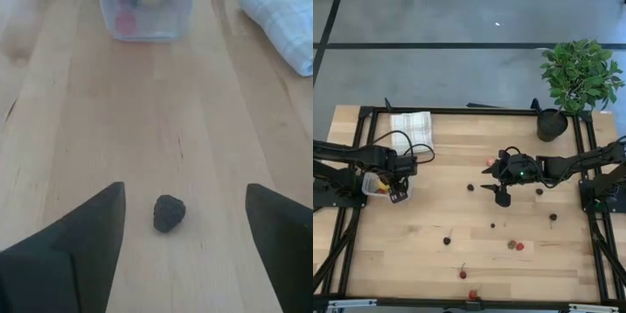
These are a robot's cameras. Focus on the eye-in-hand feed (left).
How far forward must the end effector still travel before its fingertips draw even with the dark berry at (x=169, y=213)?
A: 0.121 metres
B: 0.084 metres
C: 0.058 metres
D: 0.175 metres
B
Vertical misalignment, gripper frame, to the dark berry at (x=169, y=213): how much and which way?
A: up 0.056 metres
B: down 0.056 metres
B
